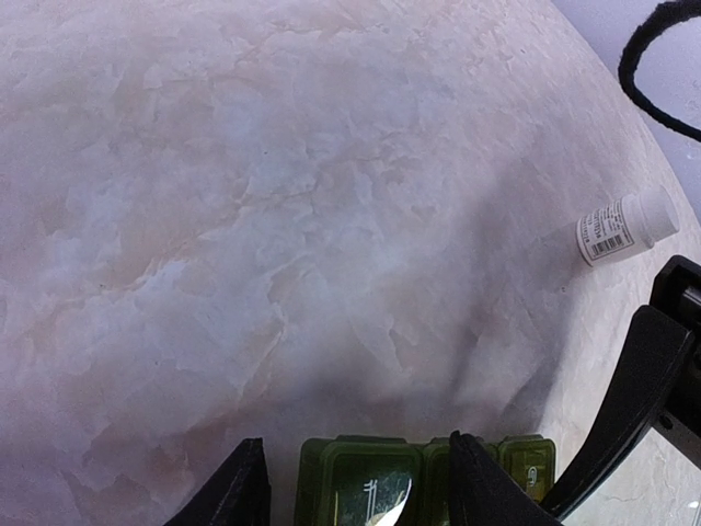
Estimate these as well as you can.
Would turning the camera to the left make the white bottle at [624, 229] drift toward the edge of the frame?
Yes.
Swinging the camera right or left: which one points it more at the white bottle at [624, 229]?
Right.
